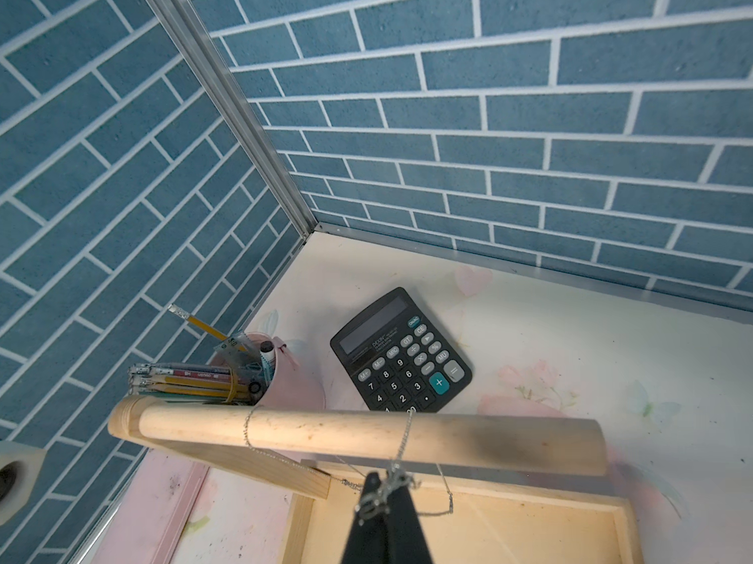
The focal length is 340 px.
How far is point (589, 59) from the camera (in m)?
0.264
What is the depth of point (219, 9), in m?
0.400
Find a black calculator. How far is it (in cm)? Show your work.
Pixel: (407, 370)
Opposite edges: (360, 394), (437, 329)
Span in the image = √((437 − 360)² + (394 − 329)²) = 101 px
Actual span ≈ 11.9 cm
Depth = focal length × actual span ÷ span in the image = 340 × 11.9 ÷ 101 = 40.1 cm
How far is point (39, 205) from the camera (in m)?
0.365
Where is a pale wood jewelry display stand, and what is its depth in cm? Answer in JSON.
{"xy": [517, 533], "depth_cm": 30.6}
